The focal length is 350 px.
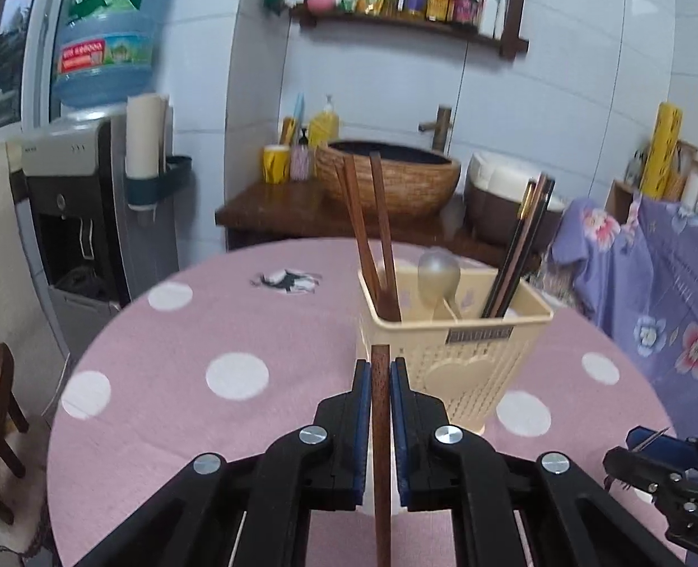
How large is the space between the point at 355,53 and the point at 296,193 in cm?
52.1

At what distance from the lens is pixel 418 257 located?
25.18 inches

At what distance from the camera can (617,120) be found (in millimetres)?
878

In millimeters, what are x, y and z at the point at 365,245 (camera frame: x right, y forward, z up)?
(12, 242, 27)

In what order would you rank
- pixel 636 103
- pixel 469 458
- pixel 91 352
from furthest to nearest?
1. pixel 636 103
2. pixel 91 352
3. pixel 469 458

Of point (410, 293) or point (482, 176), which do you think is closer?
point (410, 293)

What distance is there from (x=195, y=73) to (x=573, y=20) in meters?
1.212

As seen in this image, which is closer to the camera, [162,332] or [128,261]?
[162,332]

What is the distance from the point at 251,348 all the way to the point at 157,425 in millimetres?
147

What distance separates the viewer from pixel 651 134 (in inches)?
33.83

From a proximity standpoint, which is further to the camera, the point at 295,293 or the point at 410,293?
the point at 295,293

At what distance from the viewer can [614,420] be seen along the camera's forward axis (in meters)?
0.307

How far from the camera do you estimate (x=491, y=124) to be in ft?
3.258

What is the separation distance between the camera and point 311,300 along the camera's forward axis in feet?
1.592

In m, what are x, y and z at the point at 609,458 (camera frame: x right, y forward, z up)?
(0.143, 0.133, -0.101)

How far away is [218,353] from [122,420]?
140 millimetres

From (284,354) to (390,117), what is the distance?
3.030ft

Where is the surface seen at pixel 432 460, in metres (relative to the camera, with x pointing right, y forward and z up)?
(0.018, 0.069, -0.040)

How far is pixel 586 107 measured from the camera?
0.887 meters

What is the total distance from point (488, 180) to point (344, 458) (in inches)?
28.27

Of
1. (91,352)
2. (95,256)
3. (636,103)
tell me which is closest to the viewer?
(91,352)

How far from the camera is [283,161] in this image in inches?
38.62

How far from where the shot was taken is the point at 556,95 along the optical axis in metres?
0.893
